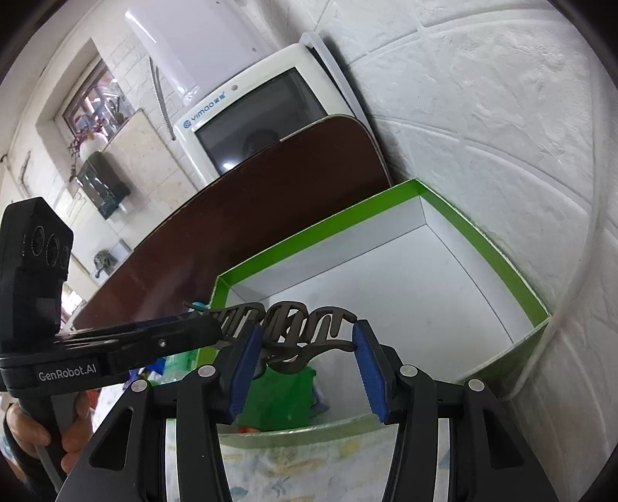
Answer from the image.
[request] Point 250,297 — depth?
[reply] 32.7 centimeters
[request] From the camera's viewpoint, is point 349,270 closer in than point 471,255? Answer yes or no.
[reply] no
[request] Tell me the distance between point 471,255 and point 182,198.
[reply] 89.5 centimeters
